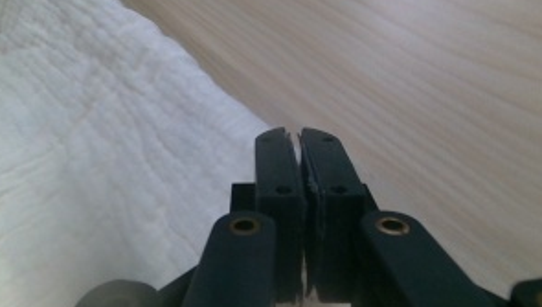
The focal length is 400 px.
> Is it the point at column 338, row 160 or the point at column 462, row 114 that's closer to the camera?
point at column 338, row 160
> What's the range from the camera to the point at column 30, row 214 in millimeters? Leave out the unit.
178
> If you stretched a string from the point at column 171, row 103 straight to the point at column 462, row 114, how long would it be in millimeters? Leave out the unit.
133
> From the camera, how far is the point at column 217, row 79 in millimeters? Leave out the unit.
222
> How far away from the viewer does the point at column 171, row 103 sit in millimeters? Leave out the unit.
181
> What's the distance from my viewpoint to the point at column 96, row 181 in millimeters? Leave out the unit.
183
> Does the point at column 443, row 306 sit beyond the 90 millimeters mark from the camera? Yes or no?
no
